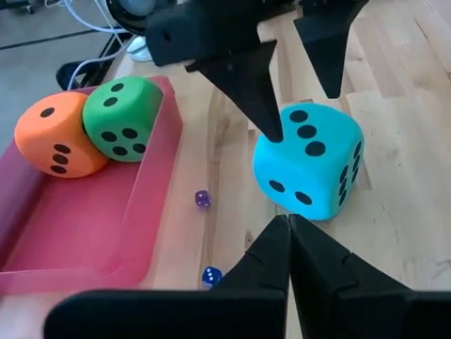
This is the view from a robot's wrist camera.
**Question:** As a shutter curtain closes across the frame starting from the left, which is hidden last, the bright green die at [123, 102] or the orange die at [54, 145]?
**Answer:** The bright green die.

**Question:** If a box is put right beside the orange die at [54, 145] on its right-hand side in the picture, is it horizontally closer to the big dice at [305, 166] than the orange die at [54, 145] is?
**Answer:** Yes.

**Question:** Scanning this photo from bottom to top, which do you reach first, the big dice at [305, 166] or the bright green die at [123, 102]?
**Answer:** The big dice.

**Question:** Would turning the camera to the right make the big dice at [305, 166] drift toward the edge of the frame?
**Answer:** No.

